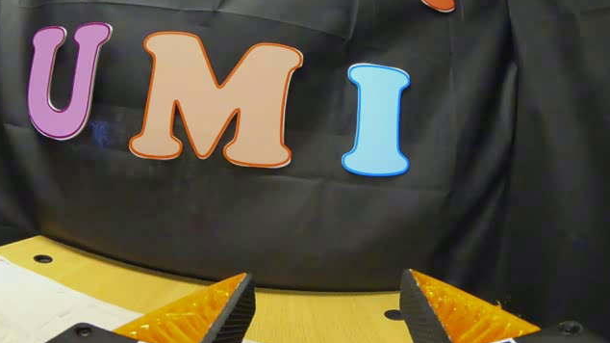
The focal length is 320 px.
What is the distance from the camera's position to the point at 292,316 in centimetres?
57.2

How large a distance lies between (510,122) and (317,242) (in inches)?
26.53

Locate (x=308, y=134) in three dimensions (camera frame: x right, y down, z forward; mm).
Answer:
(7, -86, 627)

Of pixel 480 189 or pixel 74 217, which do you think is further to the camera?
pixel 480 189

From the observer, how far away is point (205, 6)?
1.797 ft

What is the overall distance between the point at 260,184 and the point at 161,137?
0.229 metres

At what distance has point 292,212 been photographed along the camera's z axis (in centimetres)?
64.0

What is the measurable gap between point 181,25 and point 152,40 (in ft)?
0.235

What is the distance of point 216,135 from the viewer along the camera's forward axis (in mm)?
581

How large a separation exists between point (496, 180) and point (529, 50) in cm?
48.0

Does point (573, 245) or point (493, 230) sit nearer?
point (573, 245)

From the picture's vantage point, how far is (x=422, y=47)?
0.672 meters

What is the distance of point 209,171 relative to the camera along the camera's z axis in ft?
1.959

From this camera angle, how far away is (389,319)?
0.582 meters

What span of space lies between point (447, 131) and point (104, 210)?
2.749 ft

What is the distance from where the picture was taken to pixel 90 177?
0.550 meters

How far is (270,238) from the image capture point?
2.113 ft

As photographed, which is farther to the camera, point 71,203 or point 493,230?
point 493,230

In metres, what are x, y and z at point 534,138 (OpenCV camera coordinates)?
(0.665, -0.094, 0.709)

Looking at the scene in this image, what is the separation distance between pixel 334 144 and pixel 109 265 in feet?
2.097

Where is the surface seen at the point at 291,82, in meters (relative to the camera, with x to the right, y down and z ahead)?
(-0.030, -0.205, 0.602)
